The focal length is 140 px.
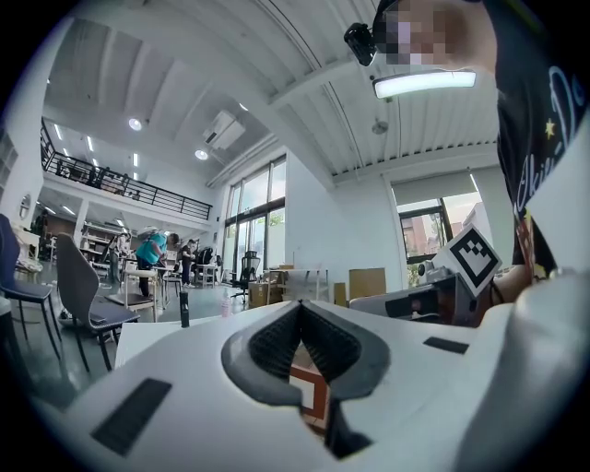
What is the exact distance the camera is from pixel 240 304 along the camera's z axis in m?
2.537

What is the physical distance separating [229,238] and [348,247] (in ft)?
14.806

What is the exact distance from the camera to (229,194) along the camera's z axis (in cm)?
566.3

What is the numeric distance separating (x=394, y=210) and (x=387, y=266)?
953 mm

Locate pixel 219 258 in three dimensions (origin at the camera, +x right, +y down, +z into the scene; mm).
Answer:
(-2845, 933, 4672)

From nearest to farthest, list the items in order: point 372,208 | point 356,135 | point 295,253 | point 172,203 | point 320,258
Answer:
1. point 356,135
2. point 372,208
3. point 320,258
4. point 295,253
5. point 172,203

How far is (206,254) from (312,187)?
14.761 ft

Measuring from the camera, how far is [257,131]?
4.055 m

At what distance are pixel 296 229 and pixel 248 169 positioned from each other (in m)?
3.464

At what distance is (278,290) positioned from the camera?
8.649 feet

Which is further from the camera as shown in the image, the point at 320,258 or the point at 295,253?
the point at 295,253

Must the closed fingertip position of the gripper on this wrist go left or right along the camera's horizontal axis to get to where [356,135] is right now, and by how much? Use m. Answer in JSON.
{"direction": "right", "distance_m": 0.857}

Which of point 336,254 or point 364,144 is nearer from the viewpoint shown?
point 364,144

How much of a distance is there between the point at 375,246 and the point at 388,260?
313mm

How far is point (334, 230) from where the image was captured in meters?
2.637

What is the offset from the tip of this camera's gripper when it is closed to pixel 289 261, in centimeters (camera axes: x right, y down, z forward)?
(-20.0, 57.9, 296.0)

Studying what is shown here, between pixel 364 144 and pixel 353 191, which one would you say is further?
pixel 353 191

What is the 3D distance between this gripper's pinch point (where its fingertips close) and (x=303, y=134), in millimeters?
2133

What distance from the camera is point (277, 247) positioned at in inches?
148.28

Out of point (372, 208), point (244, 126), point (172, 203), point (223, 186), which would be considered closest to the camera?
point (372, 208)

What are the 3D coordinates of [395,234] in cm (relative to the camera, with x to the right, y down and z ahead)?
(160.4, 2.4, 202.5)

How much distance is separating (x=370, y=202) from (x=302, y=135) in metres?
1.612

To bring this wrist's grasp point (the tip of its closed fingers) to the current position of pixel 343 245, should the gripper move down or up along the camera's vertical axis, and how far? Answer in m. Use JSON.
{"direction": "down", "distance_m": 0.178}

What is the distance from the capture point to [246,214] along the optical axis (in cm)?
463.8

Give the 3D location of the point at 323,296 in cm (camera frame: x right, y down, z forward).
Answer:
(42.0, 104.4, 215.9)

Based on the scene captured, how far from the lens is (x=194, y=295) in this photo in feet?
8.971

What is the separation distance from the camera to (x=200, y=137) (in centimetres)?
415.5
